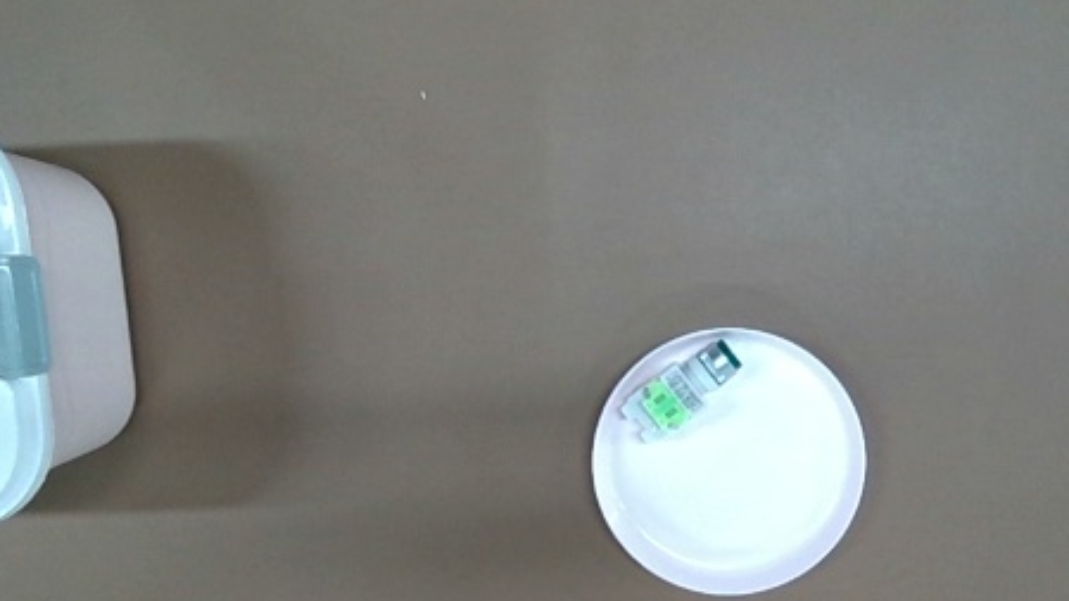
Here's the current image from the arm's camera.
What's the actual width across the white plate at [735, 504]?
0.184 metres.
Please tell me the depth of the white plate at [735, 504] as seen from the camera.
0.640 metres.
